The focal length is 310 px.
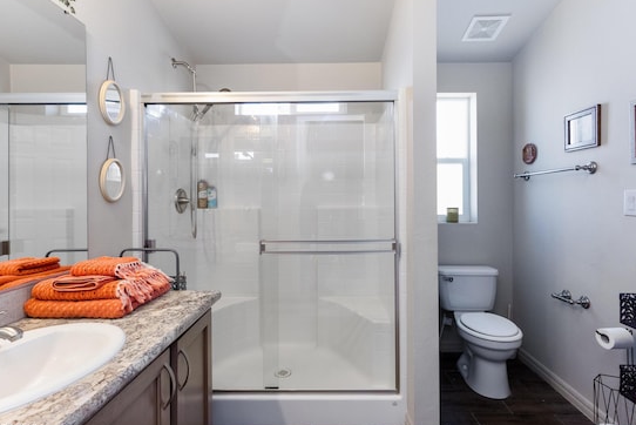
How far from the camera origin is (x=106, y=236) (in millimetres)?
1542

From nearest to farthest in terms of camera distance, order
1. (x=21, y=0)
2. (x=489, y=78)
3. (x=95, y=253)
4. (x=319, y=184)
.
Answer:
1. (x=21, y=0)
2. (x=95, y=253)
3. (x=319, y=184)
4. (x=489, y=78)

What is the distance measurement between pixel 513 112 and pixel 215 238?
2483 millimetres

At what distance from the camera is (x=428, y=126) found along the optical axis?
1.51 m

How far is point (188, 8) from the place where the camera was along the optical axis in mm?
2004

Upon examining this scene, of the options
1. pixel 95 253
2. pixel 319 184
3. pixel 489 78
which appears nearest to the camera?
pixel 95 253

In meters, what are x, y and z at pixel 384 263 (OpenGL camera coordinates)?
(0.39, -0.30, -1.82)

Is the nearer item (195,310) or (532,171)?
(195,310)

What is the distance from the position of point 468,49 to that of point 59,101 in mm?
2508

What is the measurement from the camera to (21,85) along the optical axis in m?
1.10

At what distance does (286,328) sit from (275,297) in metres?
0.21

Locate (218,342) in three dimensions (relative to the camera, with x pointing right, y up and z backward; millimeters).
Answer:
(-621, -816, -2018)

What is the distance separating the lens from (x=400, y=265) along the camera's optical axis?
173 centimetres

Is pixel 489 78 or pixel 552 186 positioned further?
pixel 489 78

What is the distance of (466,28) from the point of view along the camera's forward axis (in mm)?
2034

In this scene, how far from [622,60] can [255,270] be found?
2313 mm

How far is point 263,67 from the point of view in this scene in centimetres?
270

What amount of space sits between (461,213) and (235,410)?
7.06 ft

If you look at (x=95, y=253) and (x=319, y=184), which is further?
(x=319, y=184)

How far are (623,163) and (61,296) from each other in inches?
96.9

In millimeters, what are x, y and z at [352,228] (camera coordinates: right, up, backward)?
(219, -95, -1917)

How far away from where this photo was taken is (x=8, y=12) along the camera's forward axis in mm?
1084

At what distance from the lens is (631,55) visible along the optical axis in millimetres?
1394
